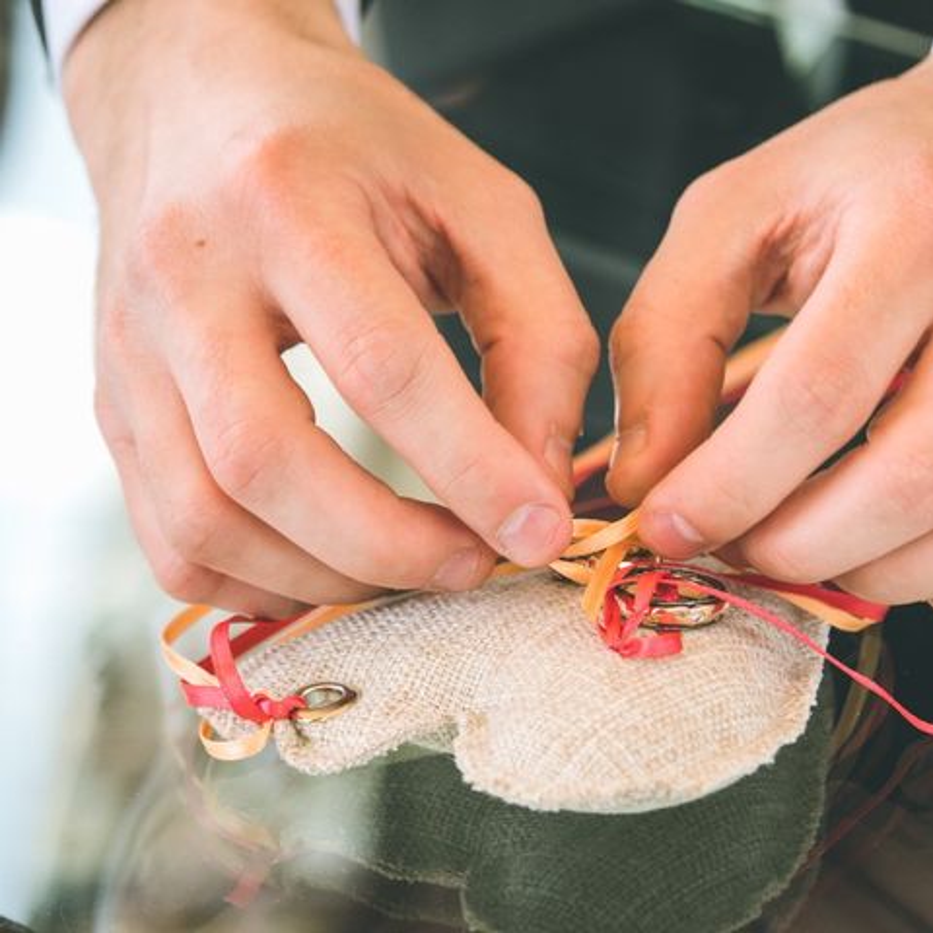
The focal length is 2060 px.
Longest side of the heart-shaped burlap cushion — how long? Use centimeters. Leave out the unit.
12.7
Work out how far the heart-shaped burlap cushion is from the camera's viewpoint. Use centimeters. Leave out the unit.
42.9
